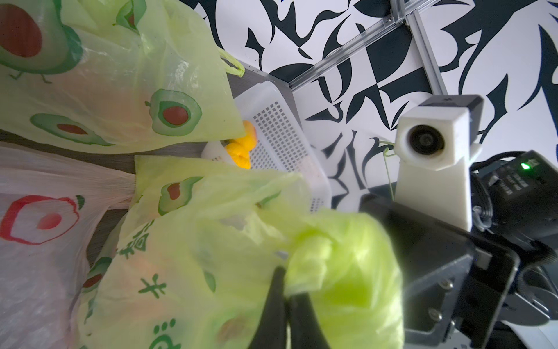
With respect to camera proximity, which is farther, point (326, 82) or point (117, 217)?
point (326, 82)

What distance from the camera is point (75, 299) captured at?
0.697 feet

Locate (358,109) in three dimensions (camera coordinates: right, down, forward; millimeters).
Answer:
(273, -202, 719)

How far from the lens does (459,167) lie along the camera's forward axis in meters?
0.116

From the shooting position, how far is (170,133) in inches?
7.63

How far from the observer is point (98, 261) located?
23.0 cm

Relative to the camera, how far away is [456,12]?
0.544 m

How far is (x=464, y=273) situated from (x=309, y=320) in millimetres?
100

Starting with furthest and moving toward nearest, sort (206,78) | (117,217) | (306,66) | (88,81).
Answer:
1. (306,66)
2. (117,217)
3. (206,78)
4. (88,81)

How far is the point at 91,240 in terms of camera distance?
0.763 feet

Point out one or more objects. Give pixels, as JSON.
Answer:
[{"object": "bag", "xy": [180, 241]}]

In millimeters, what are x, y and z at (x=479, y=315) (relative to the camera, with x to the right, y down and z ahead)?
(121, 86, 120)

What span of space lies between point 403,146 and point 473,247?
0.206 ft

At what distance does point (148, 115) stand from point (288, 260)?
0.564ft

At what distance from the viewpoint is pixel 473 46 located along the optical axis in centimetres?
53.3

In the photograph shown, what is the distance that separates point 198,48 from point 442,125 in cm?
22.0

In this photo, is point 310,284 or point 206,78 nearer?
point 310,284

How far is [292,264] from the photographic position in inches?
3.22
